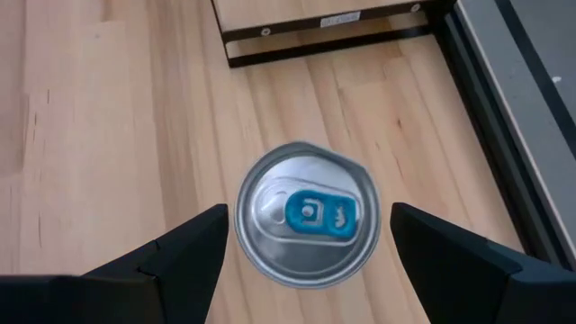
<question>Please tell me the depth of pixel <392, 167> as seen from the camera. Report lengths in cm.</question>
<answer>That's 25 cm.</answer>
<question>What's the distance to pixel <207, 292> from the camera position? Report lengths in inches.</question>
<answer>Estimated at 3 in.</answer>
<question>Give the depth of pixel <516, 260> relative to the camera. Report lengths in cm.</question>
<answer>About 6 cm from the camera.</answer>
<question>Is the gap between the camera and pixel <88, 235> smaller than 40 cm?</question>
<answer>Yes.</answer>
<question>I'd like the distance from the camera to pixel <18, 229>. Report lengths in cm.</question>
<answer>It's roughly 23 cm from the lens.</answer>
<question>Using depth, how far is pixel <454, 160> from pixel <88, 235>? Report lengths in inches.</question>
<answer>I'd say 12 in.</answer>
